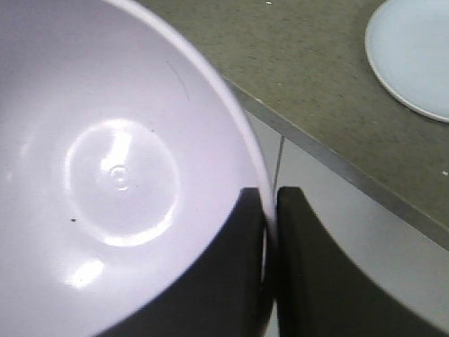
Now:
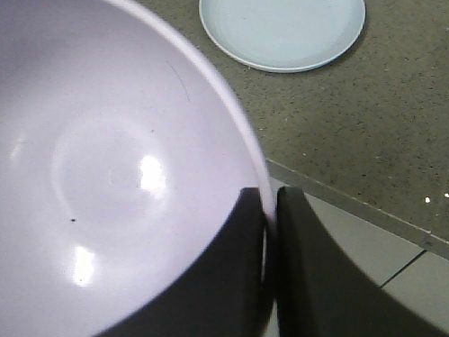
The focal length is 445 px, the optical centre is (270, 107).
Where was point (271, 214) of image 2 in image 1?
on the gripper
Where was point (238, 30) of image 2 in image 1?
[401, 67]
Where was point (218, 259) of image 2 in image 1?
on the gripper
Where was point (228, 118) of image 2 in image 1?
moved
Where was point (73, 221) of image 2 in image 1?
moved
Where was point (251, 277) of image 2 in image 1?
on the gripper
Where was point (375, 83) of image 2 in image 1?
out of view
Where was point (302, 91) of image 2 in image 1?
out of view
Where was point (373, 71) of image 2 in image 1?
out of view
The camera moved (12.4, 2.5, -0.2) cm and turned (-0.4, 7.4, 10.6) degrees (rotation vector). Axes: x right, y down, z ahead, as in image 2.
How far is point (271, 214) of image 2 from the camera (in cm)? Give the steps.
Same point in image 1: it moves with the camera, so can't triangulate
Depth by eye: about 10.6 cm
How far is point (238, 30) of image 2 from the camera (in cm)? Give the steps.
Same point in image 1: (401, 67)
Lens distortion: small
With the camera's turn undone = (401, 67) rotated by (0.4, -7.4, -10.6) degrees = (331, 47)
Parallax in x = 331 - 238 = 93 px
Pixels from centre = 331 - 270 = 61 px
Depth = (focal length * move right - pixels from centre * move ahead) / parallax = (445 * 12.4 - 61 * (-0.2)) / 93 = (5518 - (-12.2)) / 93 = 5530.2 / 93 = 59.5 cm
